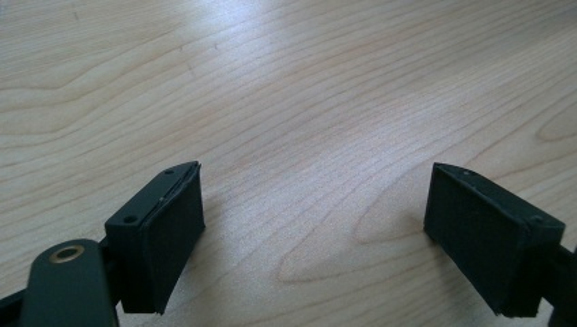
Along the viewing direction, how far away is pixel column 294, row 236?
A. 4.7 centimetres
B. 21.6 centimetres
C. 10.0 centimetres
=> C.
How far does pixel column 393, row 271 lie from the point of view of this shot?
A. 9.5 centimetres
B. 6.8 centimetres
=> A.
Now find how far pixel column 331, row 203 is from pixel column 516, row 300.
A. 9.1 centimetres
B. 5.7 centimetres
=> B.
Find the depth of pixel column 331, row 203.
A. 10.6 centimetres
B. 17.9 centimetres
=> A.
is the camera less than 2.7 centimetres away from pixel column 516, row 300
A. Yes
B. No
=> B.
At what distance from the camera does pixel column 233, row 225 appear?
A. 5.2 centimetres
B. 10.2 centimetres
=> B.
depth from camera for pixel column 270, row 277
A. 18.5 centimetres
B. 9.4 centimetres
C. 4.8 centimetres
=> B.
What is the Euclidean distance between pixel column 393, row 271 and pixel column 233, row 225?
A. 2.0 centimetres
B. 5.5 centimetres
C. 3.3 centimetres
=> B.
